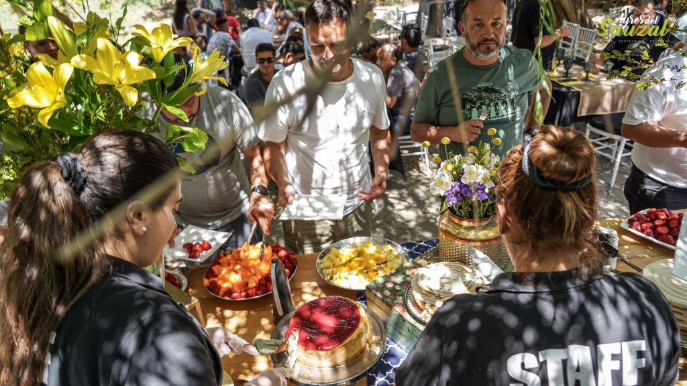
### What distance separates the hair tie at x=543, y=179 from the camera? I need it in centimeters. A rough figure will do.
Its depth is about 130 centimeters.

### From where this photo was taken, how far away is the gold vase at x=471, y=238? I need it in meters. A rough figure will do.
Depth: 1.86 meters.

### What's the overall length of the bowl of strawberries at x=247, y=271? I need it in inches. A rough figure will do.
13 inches, roughly.

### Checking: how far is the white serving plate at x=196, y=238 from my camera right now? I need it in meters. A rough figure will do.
Estimated at 2.26 meters.

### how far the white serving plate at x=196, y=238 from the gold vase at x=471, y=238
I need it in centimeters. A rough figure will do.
About 101 centimeters apart.

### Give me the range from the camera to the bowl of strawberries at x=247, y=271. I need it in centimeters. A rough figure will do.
The depth is 205 centimeters.

